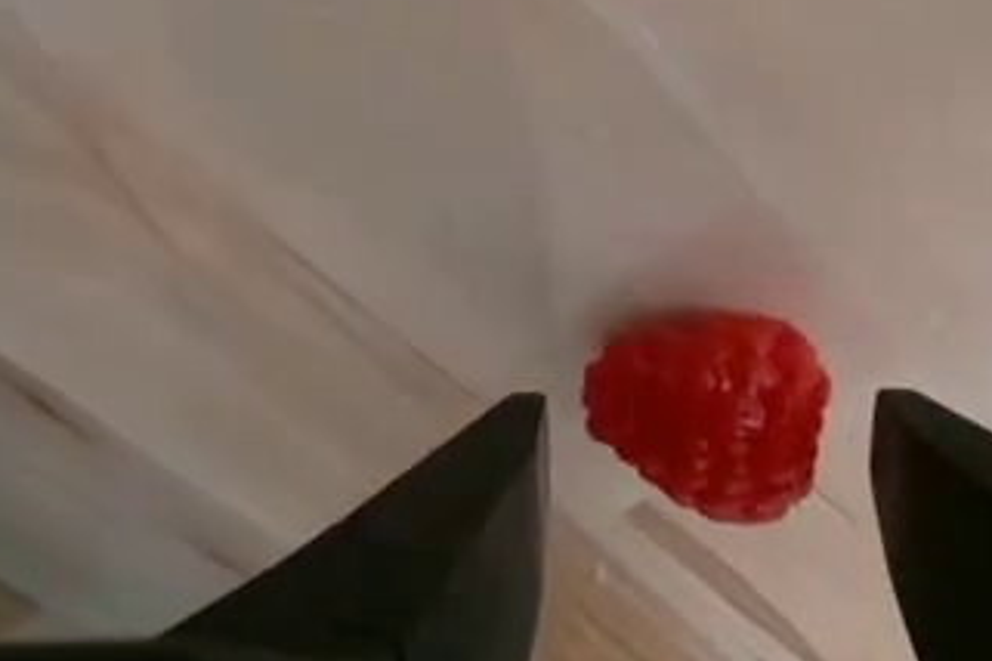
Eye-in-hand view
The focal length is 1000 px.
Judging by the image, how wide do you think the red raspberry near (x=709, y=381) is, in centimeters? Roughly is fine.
Probably around 3 cm.

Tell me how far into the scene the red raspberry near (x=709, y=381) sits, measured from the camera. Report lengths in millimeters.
I'd estimate 109 mm.

